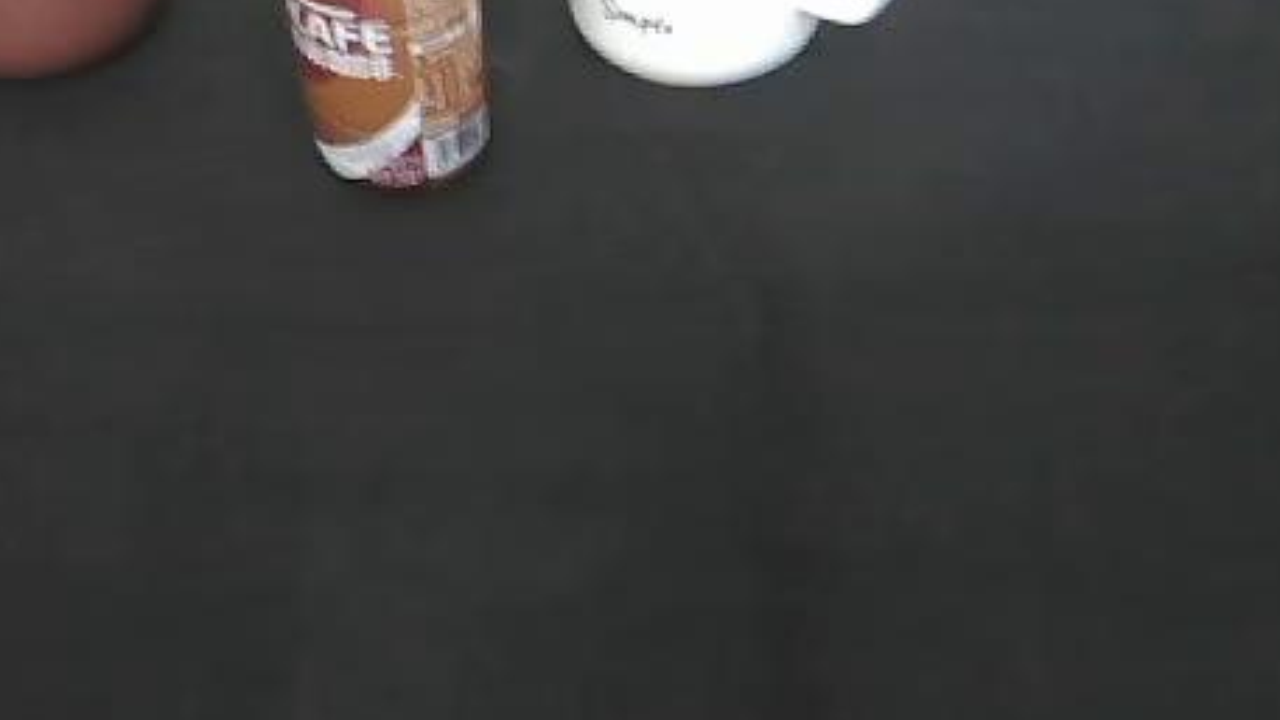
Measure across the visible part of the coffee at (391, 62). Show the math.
True span ~ 4.4 cm
Edge pixels: (302, 70), (481, 55)
Apparent span = sqrt((481 - 302)**2 + (70 - 55)**2) = 180 px
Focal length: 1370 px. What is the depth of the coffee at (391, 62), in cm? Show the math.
Distance = focal length * true span / apparent span = 1370 * 4.4 / 180 = 33.5 cm
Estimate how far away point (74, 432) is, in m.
0.321
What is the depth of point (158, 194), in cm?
37.4
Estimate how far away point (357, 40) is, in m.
0.325
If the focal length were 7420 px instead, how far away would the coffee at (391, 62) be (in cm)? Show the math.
Distance = focal length * true span / apparent span = 7420 * 4.4 / 180 = 181.4 cm
